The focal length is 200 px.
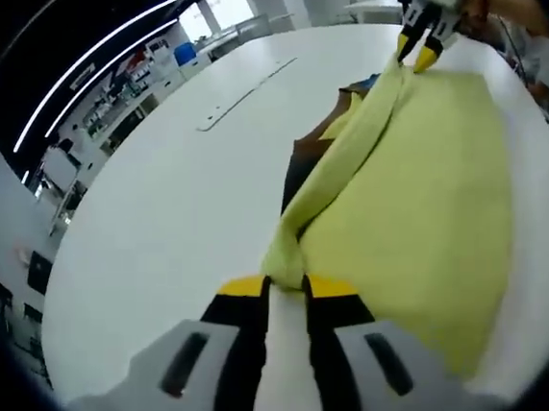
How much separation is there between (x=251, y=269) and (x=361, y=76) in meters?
0.312

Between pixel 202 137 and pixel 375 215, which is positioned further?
pixel 202 137

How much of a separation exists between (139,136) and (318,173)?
630mm

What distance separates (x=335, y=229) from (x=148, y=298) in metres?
0.208

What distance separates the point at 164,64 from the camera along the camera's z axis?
1.575 m

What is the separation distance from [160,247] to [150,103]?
2.345 meters

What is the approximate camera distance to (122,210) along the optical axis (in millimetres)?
306

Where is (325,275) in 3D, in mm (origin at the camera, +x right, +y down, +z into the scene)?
(34, 48, 130)

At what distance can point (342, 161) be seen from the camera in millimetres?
164

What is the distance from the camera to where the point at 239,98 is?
0.343m

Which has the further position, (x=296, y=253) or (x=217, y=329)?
(x=296, y=253)

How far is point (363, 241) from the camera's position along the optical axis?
0.131m

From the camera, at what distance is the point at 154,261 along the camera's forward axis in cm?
20.2

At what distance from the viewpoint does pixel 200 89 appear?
0.518 metres

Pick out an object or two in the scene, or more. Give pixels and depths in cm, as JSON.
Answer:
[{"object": "pale yellow garment", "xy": [419, 186], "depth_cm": 13.0}, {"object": "round white table", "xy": [160, 205], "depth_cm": 25.5}, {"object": "thin white strip", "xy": [242, 95], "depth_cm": 34.8}, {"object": "template", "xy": [306, 150], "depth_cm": 19.8}]

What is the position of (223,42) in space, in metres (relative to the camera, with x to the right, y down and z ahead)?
(-0.688, -2.059, 1.908)

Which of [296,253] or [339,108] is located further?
[339,108]

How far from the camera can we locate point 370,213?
0.138 meters
